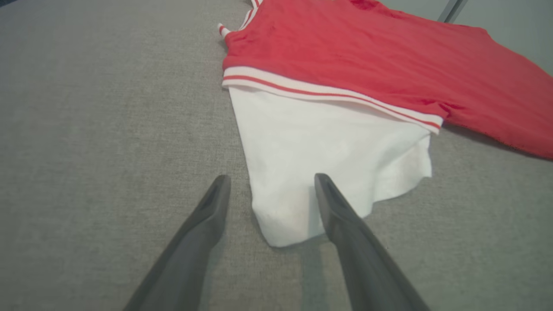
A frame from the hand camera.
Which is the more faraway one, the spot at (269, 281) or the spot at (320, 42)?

spot at (320, 42)

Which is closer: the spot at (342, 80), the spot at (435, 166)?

spot at (435, 166)

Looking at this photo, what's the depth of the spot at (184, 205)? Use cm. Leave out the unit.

11.0

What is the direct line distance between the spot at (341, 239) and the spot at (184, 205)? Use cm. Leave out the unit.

7.9

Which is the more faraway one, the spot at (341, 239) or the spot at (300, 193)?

spot at (300, 193)

